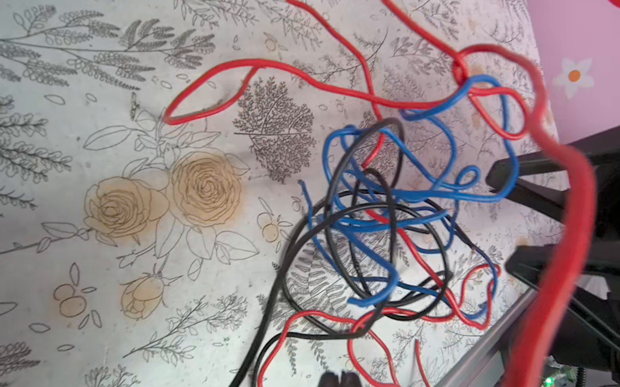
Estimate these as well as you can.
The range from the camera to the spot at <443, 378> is 29.3 centimetres.
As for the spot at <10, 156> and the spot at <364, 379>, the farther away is the spot at <364, 379>.
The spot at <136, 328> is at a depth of 16.9 centimetres.
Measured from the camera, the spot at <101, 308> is 16.3 centimetres away.
